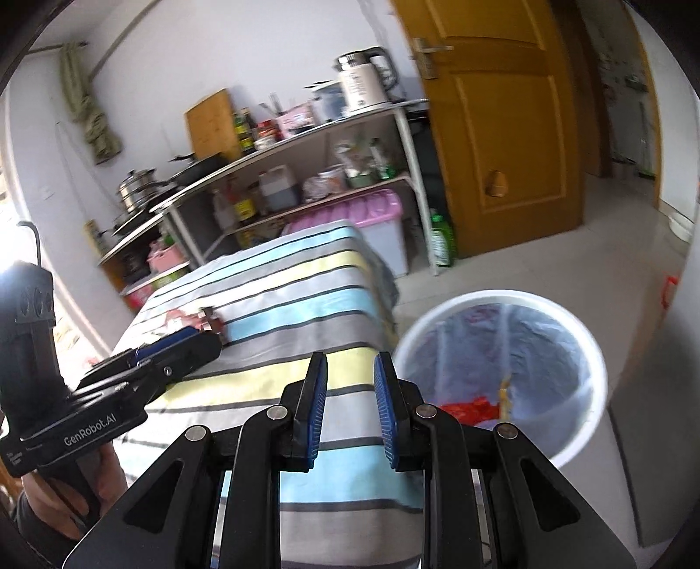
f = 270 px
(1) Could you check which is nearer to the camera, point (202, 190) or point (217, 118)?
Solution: point (217, 118)
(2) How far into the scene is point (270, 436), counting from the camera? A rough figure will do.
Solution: 3 inches
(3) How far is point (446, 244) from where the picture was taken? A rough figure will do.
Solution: 43 inches
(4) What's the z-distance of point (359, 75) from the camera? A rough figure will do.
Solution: 26 inches
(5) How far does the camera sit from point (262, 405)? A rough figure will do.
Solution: 9 inches
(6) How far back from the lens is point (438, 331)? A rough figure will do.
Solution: 13 inches
